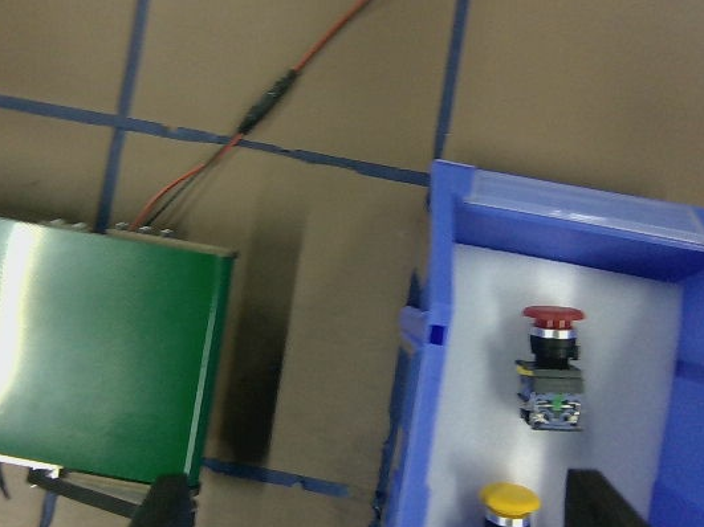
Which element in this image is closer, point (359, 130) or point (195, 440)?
point (195, 440)

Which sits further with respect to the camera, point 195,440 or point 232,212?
point 232,212

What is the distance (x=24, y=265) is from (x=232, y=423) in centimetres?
18.1

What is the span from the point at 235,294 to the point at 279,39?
0.194m

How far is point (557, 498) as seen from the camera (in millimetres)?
427

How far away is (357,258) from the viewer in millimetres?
459

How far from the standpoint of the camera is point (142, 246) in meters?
0.386

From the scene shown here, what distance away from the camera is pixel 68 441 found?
0.383 meters

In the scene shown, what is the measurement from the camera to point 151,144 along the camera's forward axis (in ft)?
1.501

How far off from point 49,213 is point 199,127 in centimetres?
13.0

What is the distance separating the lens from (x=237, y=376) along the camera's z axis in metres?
0.455

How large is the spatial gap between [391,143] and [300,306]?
0.457 ft

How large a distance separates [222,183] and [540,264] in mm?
236

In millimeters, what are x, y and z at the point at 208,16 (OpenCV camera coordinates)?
(-107, -186, 459)

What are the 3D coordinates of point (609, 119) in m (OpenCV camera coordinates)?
(0.190, -0.107, 0.464)

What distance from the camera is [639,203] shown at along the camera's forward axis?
1.358 ft

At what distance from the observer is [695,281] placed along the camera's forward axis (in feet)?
1.387

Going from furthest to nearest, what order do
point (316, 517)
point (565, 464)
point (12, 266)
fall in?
1. point (316, 517)
2. point (565, 464)
3. point (12, 266)

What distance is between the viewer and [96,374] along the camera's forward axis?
385 mm

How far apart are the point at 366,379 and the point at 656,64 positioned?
0.318 m

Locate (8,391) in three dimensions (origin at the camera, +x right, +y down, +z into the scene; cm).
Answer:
(-21.8, 8.1, 38.4)

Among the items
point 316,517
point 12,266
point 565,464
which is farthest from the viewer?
point 316,517

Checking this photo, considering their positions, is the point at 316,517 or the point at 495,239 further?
the point at 316,517
